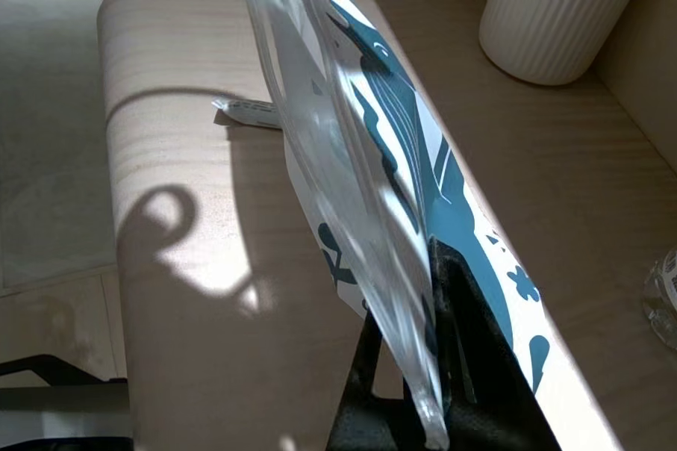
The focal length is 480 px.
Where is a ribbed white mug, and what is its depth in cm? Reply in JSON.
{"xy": [543, 36], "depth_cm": 33.1}
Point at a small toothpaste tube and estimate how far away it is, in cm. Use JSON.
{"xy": [254, 113], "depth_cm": 29.1}
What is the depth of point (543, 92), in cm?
36.2
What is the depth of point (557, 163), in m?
0.32
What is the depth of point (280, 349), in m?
0.23
